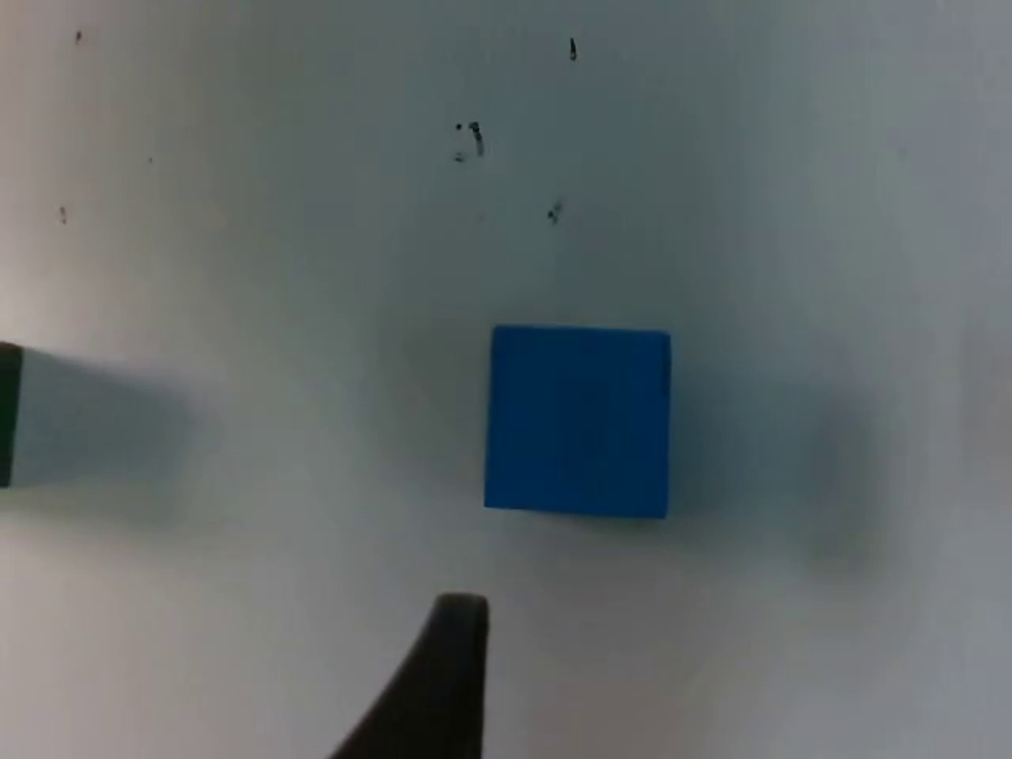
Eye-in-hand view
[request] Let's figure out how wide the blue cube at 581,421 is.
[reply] The real-world width of the blue cube at 581,421 is close to 4.9 cm.
